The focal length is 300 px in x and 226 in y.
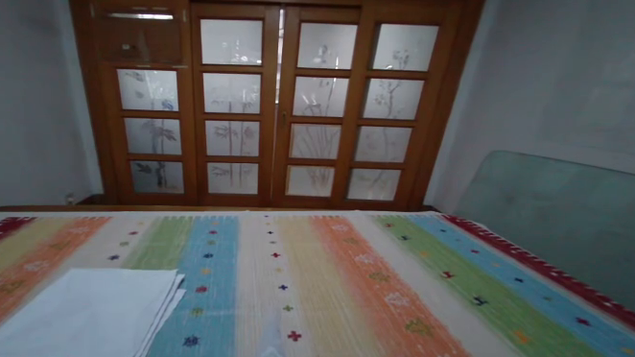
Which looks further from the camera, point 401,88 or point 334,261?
point 401,88

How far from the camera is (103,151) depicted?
6.936ft

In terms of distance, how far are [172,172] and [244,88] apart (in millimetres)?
1047

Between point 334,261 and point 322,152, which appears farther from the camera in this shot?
point 322,152

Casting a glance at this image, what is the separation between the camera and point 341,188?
8.404ft

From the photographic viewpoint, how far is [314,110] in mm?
2245

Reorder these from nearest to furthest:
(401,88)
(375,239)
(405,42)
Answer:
(375,239)
(405,42)
(401,88)

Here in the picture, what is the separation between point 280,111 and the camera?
2207mm

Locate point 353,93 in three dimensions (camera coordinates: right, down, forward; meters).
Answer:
(0.248, -0.794, 2.142)

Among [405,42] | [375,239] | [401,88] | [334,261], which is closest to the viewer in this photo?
[334,261]

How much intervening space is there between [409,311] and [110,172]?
8.046 ft

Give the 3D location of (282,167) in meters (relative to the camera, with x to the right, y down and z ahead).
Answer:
(-0.290, -0.125, 2.430)

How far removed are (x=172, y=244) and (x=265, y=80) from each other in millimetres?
1819

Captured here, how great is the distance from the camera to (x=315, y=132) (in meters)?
2.348

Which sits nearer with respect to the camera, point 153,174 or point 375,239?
point 375,239

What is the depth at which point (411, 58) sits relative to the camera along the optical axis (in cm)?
214.1

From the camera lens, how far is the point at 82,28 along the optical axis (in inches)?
67.38

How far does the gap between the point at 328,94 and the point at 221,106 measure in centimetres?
78.6

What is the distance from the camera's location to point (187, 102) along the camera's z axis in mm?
2023

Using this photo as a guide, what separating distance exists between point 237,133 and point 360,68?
1.070m

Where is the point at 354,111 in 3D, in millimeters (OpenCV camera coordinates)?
(269, -664, 2278)

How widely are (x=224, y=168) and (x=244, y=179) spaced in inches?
8.68

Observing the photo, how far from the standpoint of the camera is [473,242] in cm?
85.5
